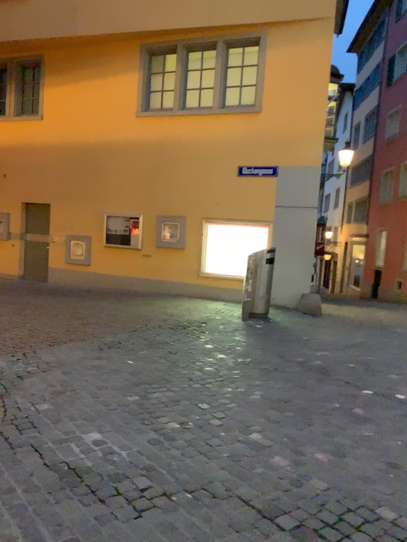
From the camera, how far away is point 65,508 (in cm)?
218

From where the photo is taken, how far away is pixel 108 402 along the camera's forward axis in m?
3.54

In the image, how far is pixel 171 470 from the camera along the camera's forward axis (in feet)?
8.48

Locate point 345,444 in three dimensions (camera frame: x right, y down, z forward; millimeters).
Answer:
(968, 1218, 3039)

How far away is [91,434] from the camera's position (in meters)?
2.98

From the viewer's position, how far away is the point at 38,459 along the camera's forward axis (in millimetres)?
2611

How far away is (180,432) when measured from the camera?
10.1 feet

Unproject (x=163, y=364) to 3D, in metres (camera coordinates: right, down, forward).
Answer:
(-0.41, 1.04, 4.70)

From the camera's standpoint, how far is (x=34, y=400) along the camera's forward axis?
3.49 meters

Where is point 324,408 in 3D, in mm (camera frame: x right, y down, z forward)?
(1000, 1182, 3686)

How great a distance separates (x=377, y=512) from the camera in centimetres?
230

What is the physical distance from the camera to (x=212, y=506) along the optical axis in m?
2.27

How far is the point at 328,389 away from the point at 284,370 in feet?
2.04

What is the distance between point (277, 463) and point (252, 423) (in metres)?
0.59
